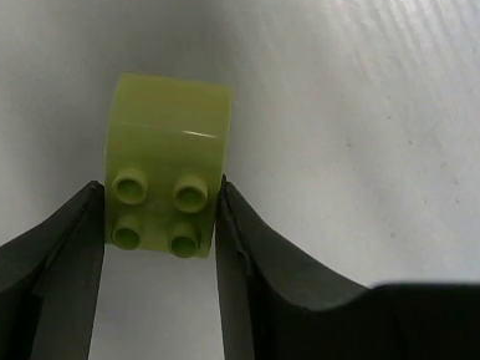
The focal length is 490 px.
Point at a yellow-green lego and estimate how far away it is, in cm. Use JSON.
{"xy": [169, 123], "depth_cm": 12.7}
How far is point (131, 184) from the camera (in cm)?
13.3
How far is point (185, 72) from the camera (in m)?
0.156
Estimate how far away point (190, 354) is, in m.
0.204
